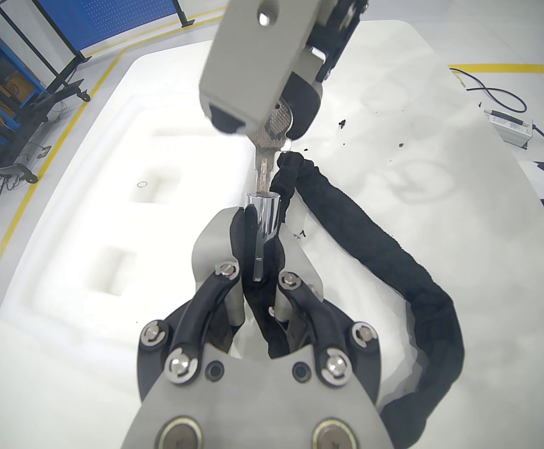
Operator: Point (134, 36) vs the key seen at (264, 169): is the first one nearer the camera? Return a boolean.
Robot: False
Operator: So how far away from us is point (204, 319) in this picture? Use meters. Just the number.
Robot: 0.070
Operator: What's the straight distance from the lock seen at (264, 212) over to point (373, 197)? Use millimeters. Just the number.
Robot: 152
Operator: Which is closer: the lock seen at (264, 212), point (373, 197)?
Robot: lock seen at (264, 212)
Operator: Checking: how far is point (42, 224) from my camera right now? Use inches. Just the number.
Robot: 8.8
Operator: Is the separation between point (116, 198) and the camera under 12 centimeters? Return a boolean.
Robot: False
